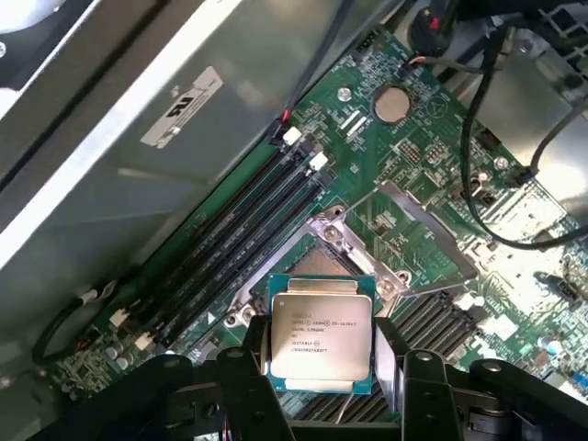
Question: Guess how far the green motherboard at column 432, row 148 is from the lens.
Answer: 21.6cm

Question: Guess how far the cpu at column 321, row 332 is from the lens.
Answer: 13.8cm

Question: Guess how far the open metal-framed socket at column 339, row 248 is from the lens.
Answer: 21.7cm

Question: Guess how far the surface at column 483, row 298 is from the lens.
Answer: 22.1cm

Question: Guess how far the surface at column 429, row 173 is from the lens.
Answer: 21.7cm

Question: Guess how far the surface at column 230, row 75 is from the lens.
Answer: 11.9cm

